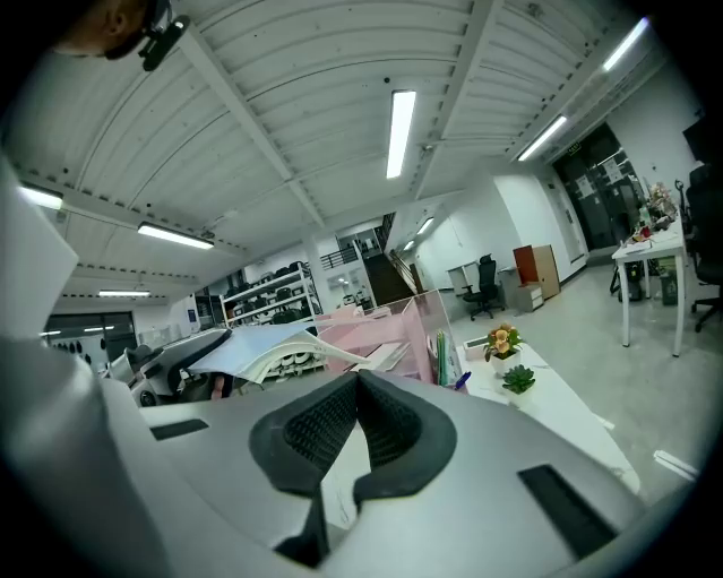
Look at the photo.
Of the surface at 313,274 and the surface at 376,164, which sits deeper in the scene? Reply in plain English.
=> the surface at 313,274
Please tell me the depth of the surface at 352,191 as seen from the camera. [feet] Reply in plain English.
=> I'd say 9.1 ft.
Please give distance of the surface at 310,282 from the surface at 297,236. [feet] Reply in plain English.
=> Roughly 3.4 ft in a straight line.
